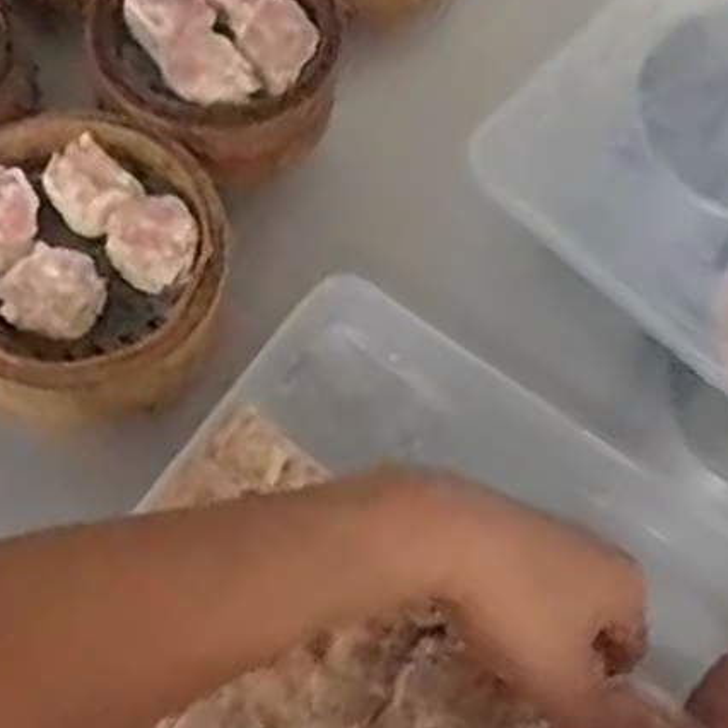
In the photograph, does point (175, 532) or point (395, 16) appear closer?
point (175, 532)

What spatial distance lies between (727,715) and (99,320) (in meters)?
0.327

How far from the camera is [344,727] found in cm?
52.2

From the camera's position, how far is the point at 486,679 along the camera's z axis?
526 mm

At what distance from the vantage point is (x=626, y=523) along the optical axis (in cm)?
60.2

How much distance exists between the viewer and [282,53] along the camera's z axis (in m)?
0.601

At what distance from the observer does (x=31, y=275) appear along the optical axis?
0.540m

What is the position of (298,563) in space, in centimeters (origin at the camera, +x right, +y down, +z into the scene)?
(-2.2, 6.7, 40.8)

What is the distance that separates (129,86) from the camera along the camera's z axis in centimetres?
60.9

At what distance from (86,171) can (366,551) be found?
247 mm

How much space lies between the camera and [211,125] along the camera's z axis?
22.96 inches

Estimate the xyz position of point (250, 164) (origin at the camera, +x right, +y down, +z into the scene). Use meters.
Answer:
(-0.057, -0.101, 0.606)

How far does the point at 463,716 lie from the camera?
0.522m

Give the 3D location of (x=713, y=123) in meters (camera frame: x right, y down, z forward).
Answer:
(0.164, -0.113, 0.580)

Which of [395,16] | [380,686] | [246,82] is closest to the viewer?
[380,686]

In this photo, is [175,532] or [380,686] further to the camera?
[380,686]

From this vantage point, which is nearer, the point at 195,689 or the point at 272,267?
the point at 195,689

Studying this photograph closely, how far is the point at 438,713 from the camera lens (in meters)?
0.522

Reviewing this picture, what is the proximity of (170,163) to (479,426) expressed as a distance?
7.87 inches

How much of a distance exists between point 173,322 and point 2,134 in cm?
13.1

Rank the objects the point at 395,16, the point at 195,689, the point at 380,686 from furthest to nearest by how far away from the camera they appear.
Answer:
the point at 395,16
the point at 380,686
the point at 195,689

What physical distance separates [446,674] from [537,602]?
0.073 metres

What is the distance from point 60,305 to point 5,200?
6.1 centimetres
